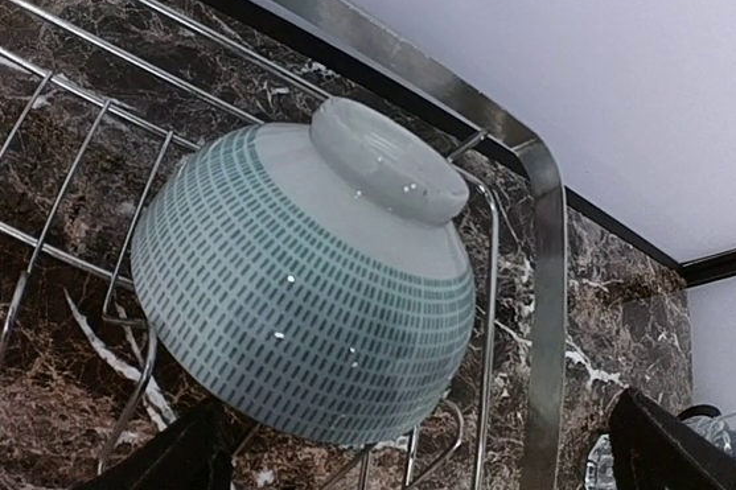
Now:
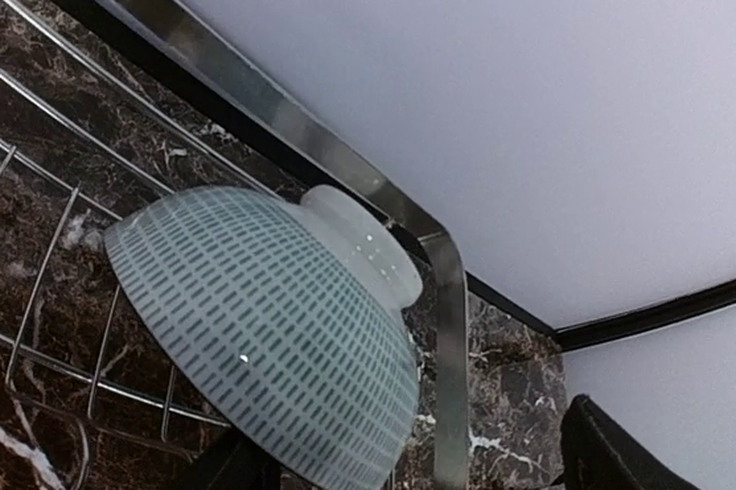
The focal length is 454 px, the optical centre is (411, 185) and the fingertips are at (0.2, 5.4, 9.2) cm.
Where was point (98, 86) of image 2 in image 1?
[195, 39]
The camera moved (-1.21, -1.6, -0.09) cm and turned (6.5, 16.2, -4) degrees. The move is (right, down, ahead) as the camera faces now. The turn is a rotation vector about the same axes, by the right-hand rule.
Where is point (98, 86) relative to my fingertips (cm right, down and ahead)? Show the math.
Match in image 1: (195, 39)
Lens distortion: too large to triangulate
Estimated depth ≈ 18.1 cm
Right of the camera ≈ -15.3 cm
Down from the camera ≈ -4.8 cm
From the fingertips = (right, down, depth) - fingertips = (-15.3, -4.8, 18.1) - (0.2, 5.4, 9.2) = (-15.5, -10.2, 8.9) cm
Is that point where the fingertips would close? no
